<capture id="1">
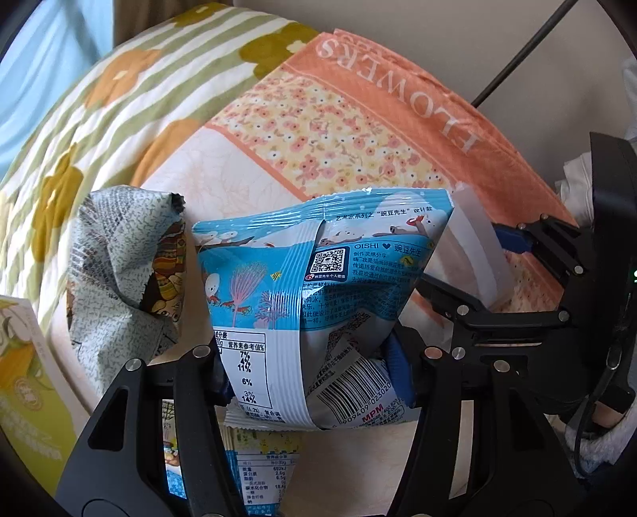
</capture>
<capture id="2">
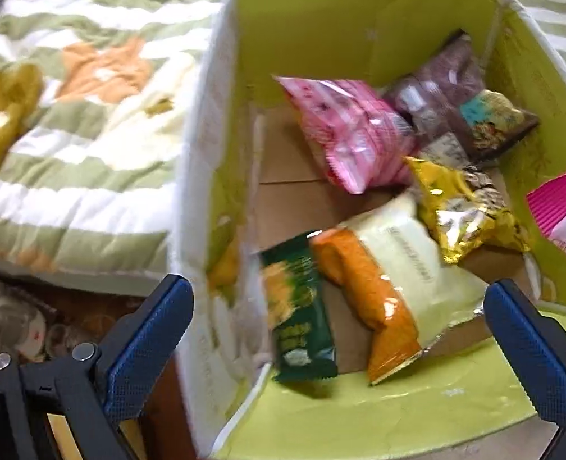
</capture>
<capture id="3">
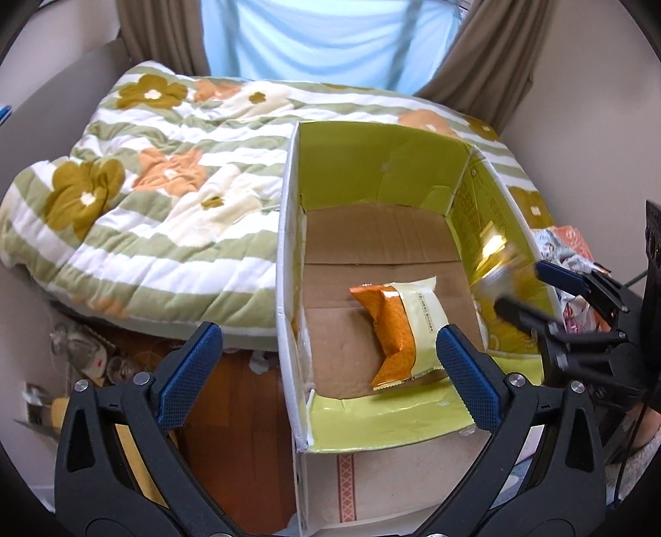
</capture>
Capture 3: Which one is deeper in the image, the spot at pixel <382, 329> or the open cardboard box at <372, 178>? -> the open cardboard box at <372, 178>
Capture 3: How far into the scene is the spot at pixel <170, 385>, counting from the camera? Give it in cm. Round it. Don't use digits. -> six centimetres
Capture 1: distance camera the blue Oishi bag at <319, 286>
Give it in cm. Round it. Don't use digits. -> seven centimetres
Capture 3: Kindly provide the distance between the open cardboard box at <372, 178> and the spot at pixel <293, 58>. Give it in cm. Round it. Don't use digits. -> one hundred thirteen centimetres
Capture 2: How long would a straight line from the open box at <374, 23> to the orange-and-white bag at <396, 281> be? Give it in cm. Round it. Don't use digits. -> twenty-three centimetres
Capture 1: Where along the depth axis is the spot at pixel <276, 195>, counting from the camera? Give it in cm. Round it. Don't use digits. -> eighteen centimetres
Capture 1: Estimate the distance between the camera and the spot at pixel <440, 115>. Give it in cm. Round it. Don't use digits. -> seventeen centimetres
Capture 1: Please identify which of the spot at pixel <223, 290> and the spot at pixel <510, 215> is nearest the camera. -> the spot at pixel <223, 290>
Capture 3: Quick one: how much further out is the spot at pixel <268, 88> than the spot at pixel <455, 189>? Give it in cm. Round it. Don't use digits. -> fifty-one centimetres
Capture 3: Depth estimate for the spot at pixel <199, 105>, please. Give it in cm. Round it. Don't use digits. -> seventy-nine centimetres
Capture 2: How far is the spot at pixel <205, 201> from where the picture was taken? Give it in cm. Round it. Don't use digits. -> eighteen centimetres
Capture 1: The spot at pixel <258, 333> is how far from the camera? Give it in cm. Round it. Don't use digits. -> eight centimetres
